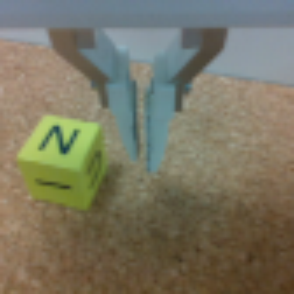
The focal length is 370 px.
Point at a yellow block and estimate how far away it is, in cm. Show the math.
Pixel: (64, 162)
Endpoints: (52, 201), (73, 120)
Span in the image = √((73 - 52)² + (201 - 120)²) = 84 px
Real span ≈ 4.6 cm
Distance = focal length · real span / span in the image = 370 · 4.6 / 84 = 20.3 cm
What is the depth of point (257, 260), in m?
0.18
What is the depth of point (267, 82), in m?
0.28
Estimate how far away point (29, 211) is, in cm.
20.5
